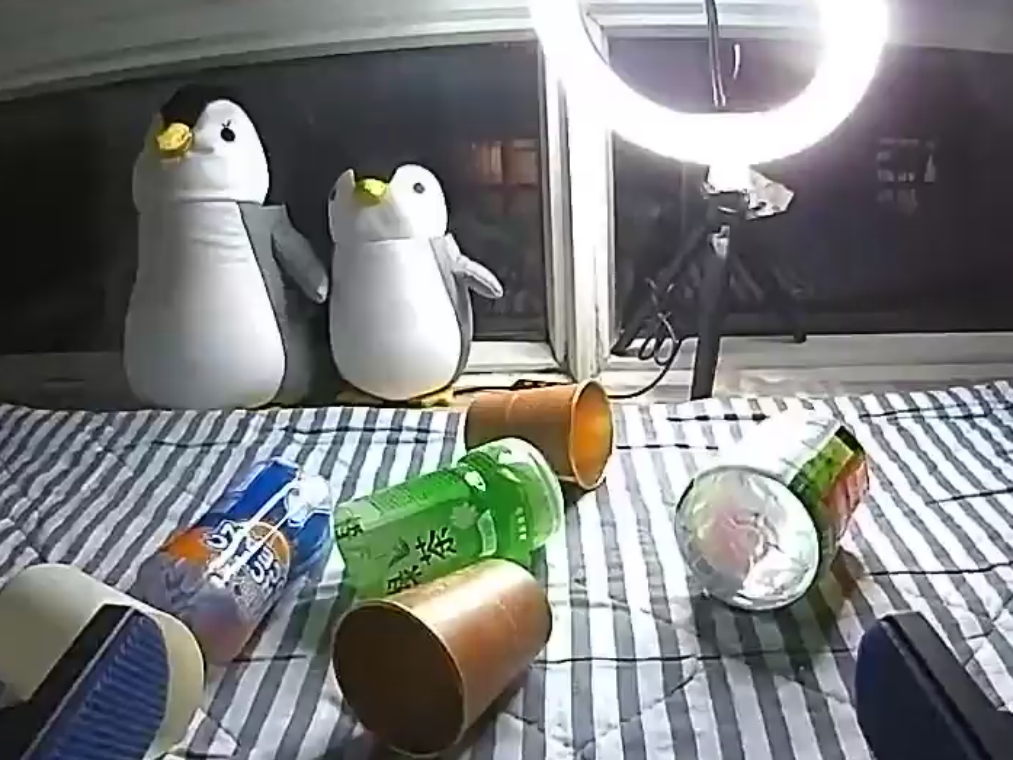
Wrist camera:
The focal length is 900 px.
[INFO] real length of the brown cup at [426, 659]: 100 mm.
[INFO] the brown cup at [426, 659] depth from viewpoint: 365 mm.
